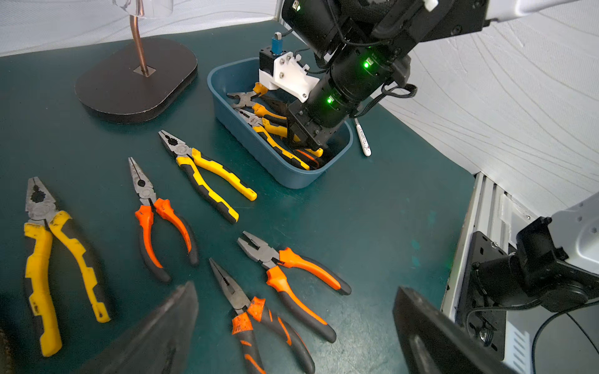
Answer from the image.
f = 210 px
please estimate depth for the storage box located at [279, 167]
About 309 mm.

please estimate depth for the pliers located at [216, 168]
About 312 mm.

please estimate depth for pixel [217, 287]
About 248 mm.

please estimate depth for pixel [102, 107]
About 303 mm.

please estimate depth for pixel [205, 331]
About 224 mm.

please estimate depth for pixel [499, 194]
About 523 mm.

